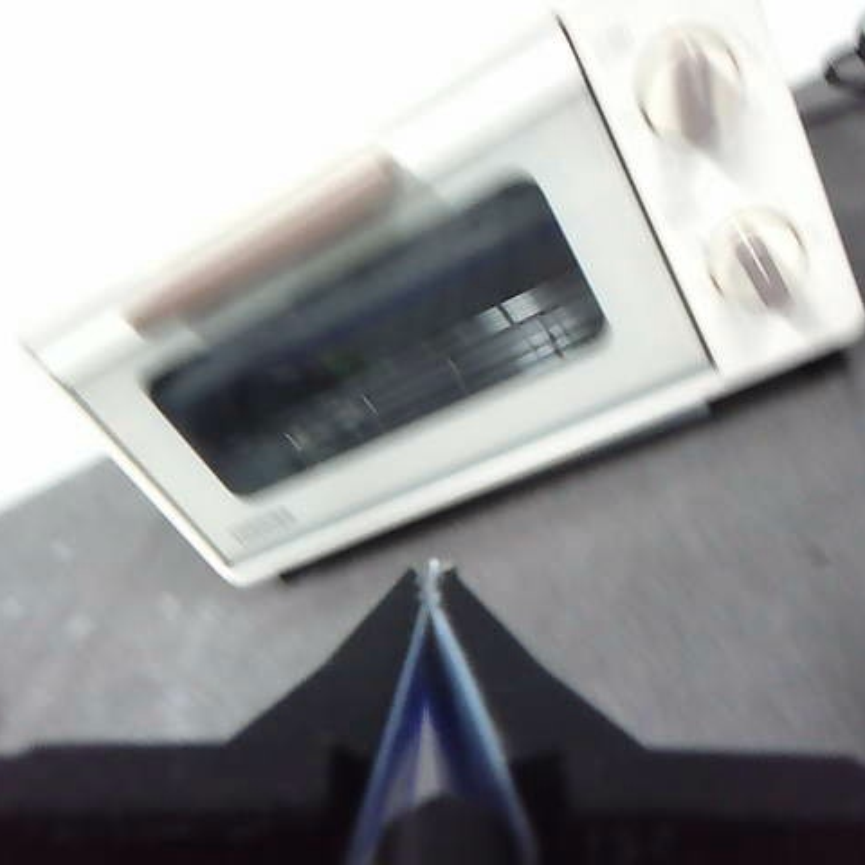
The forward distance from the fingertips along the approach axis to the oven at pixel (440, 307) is 25.8 cm.
